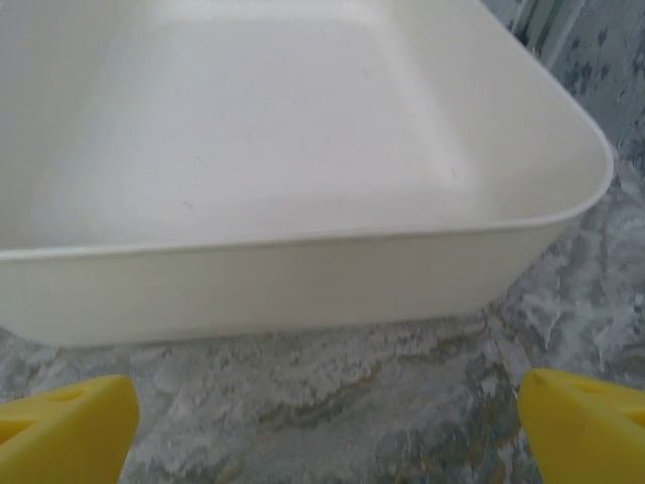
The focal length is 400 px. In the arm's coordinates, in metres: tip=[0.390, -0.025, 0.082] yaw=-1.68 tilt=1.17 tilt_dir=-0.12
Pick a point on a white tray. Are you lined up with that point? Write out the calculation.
White tray: pixel (225, 166)
Spot straight below the gripper: (321, 459)
Error right in the image ≈ -0.057 m
Error up in the image ≈ 0.153 m
Image right, in the arm's axes = (cos(yaw), sin(yaw)) = (cos(-1.68), sin(-1.68)) = (-0.109, -0.994)
Image up, in the arm's axes = (-sin(yaw), cos(yaw)) = (0.994, -0.109)
Move = error right · image right + error up · image up = -0.057 · (-0.109, -0.994) + 0.153 · (0.994, -0.109) = (0.158, 0.040) m
New position = tip + move = (0.390, -0.025) + (0.158, 0.040) = (0.548, 0.015) m
Length of the move = √(0.158² + 0.040²) = 0.163 m
Lined up (within 0.02 m)? 0.163 ≥ 0.02, so no
